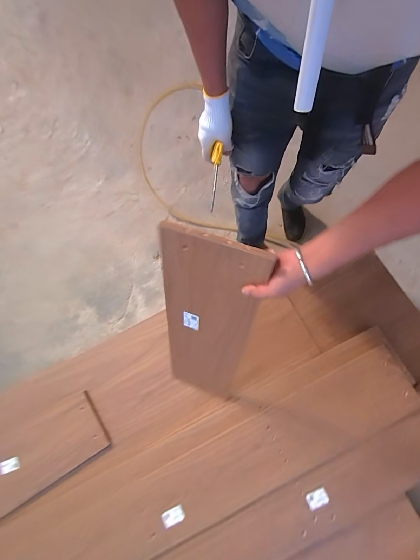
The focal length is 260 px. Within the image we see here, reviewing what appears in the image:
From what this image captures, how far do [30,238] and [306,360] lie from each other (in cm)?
135.8

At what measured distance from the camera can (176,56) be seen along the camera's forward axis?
1.46 meters

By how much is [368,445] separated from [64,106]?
2.03 meters

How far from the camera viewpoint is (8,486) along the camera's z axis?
88.7 cm

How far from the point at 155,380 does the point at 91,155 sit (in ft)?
3.83

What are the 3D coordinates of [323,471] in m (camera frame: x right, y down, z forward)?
(0.359, 0.605, 0.808)

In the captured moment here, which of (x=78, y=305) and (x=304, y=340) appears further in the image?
(x=78, y=305)

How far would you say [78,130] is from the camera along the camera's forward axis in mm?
1360

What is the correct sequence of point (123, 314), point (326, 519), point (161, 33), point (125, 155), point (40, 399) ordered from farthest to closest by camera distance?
point (161, 33) → point (125, 155) → point (123, 314) → point (40, 399) → point (326, 519)

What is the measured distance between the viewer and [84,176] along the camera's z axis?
4.326 ft

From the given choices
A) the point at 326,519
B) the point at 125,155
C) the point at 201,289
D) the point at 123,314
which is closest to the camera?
the point at 201,289

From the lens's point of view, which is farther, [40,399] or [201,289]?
[40,399]

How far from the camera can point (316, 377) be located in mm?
875

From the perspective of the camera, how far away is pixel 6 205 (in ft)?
4.09

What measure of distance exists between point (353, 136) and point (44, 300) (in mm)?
1304

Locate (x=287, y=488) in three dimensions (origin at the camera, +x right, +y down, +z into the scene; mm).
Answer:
(241, 653, 803)

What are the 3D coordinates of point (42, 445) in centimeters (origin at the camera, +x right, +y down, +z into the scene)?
(-58.7, 58.3, 90.0)

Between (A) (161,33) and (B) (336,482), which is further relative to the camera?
(A) (161,33)

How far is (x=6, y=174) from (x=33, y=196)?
0.18 metres

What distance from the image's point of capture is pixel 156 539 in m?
0.79

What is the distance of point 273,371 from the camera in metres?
0.90

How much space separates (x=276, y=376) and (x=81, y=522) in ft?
2.60

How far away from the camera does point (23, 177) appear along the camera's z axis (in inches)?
51.34
